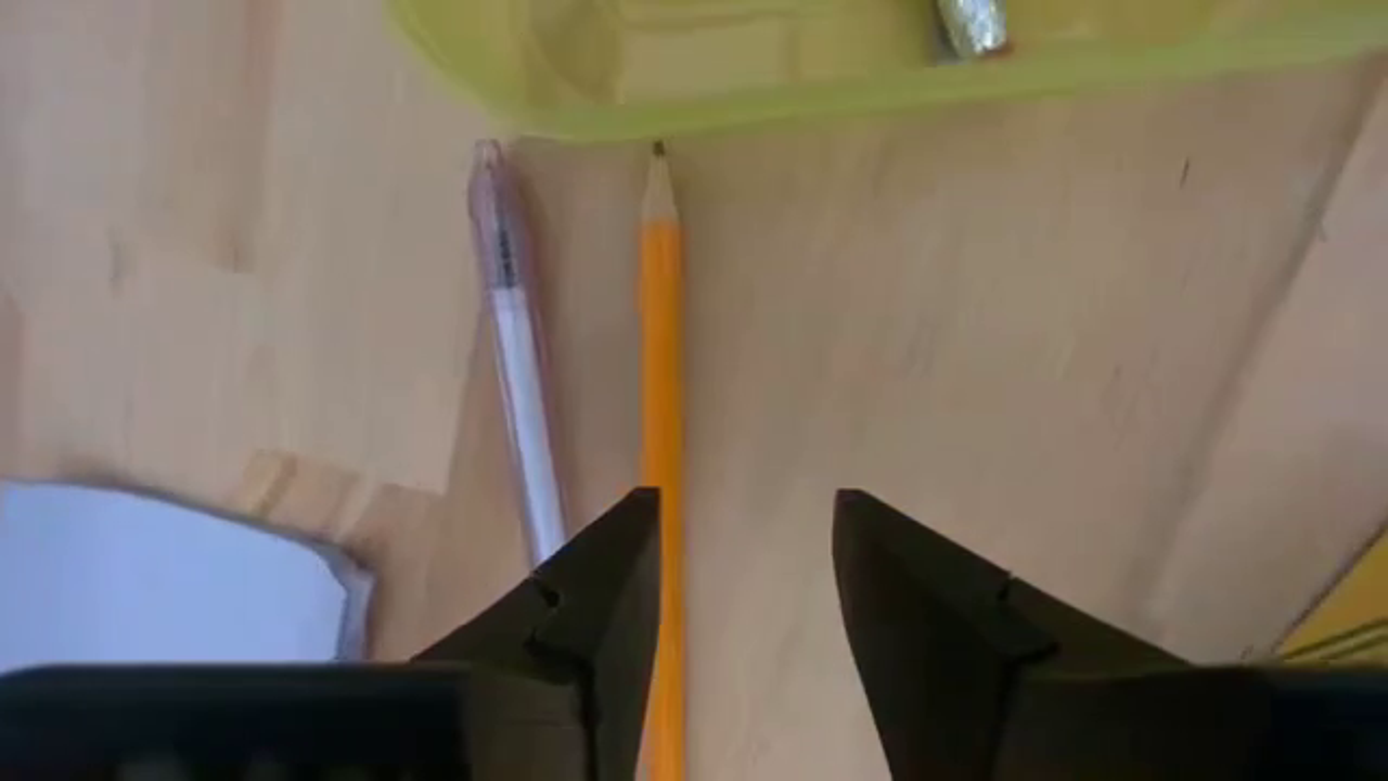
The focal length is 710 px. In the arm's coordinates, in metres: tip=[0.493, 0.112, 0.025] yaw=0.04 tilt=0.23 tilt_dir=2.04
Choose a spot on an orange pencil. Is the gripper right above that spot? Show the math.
Orange pencil: pixel (660, 372)
Going straight down, the gripper lands at: (758, 474)
Error right in the image ≈ -0.018 m
Error up in the image ≈ 0.020 m
Image right, in the arm's axes = (cos(yaw), sin(yaw)) = (cos(0.04), sin(0.04)) = (0.999, 0.040)
Image up, in the arm's axes = (-sin(yaw), cos(yaw)) = (-0.040, 0.999)
Move = error right × image right + error up × image up = -0.018 × (0.999, 0.040) + 0.020 × (-0.040, 0.999) = (-0.019, 0.019) m
Target = tip + move = (0.493, 0.112) + (-0.019, 0.019) = (0.474, 0.131) m
Length of the move = √((-0.019)² + 0.019²) = 0.027 m
Lined up (within 0.02 m)? 0.027 ≥ 0.02, so no
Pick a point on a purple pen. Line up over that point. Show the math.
Purple pen: pixel (515, 372)
Going straight down, the gripper lands at: (758, 474)
Error right in the image ≈ -0.045 m
Error up in the image ≈ 0.019 m
Image right, in the arm's axes = (cos(yaw), sin(yaw)) = (cos(0.04), sin(0.04)) = (0.999, 0.040)
Image up, in the arm's axes = (-sin(yaw), cos(yaw)) = (-0.040, 0.999)
Move = error right × image right + error up × image up = -0.045 × (0.999, 0.040) + 0.019 × (-0.040, 0.999) = (-0.046, 0.017) m
Target = tip + move = (0.493, 0.112) + (-0.046, 0.017) = (0.447, 0.129) m
Length of the move = √((-0.046)² + 0.017²) = 0.049 m
Lined up already (within 0.02 m)? 0.049 ≥ 0.02, so no
